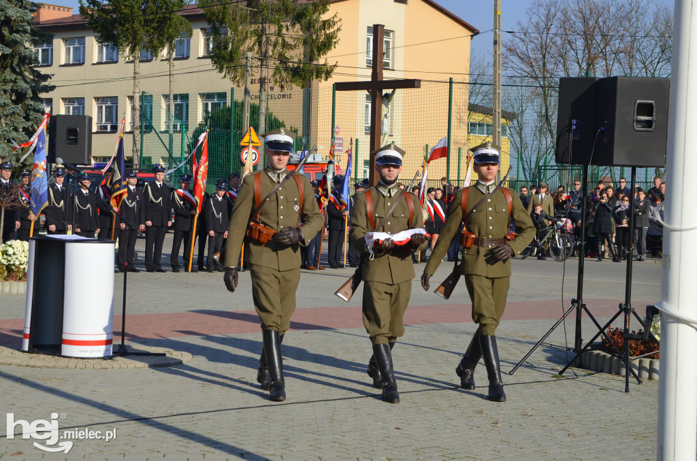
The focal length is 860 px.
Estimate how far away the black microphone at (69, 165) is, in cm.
1052.3
